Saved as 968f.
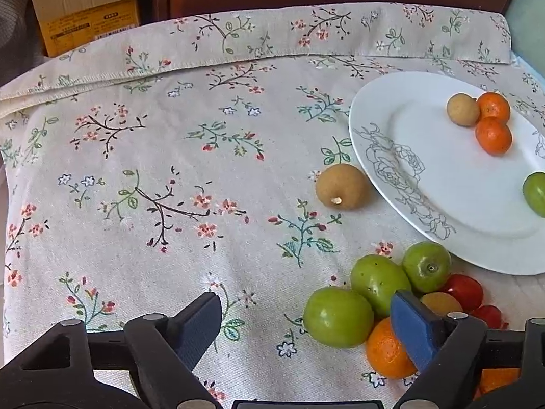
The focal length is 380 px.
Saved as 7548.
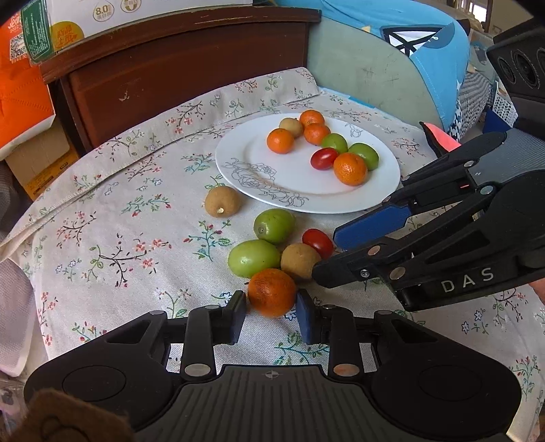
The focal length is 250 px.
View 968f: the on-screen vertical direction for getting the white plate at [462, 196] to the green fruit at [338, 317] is down
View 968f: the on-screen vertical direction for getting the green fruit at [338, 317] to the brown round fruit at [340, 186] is up
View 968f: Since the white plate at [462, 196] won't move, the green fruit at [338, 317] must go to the right in the image to meet it.
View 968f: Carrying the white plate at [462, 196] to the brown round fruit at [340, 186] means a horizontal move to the left in the frame.
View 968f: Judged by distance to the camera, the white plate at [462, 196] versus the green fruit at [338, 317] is farther.
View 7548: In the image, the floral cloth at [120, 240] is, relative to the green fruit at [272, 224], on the left.
